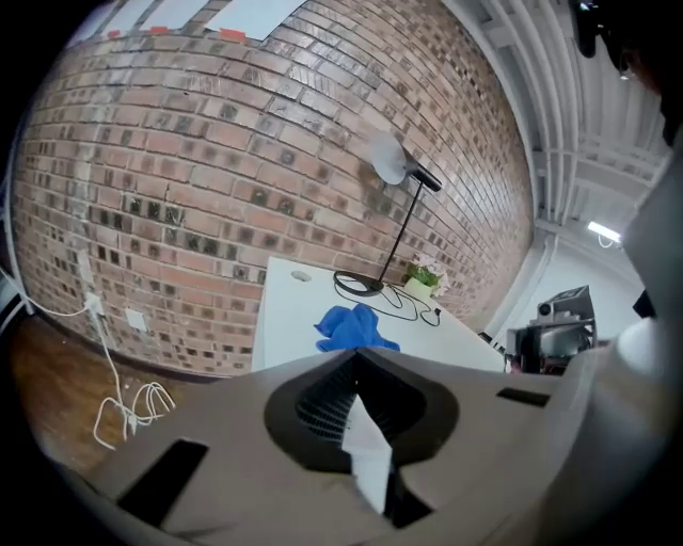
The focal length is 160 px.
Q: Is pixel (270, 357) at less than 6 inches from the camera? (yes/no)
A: No.
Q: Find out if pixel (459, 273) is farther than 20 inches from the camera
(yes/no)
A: Yes.
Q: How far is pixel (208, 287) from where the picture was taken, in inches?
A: 16.1 inches.
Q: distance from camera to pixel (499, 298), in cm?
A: 228.1 centimeters.
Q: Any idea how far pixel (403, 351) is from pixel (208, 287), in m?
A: 0.593 meters.
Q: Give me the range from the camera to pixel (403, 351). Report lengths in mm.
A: 316 millimeters.
